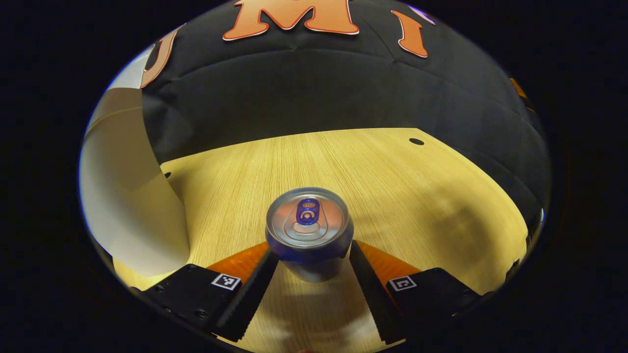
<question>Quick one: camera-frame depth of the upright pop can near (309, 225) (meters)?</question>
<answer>0.097 m</answer>
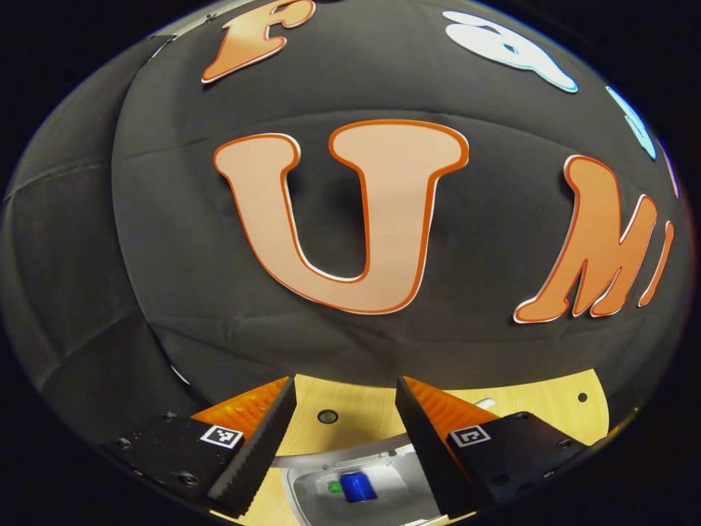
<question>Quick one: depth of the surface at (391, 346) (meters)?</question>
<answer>0.400 m</answer>
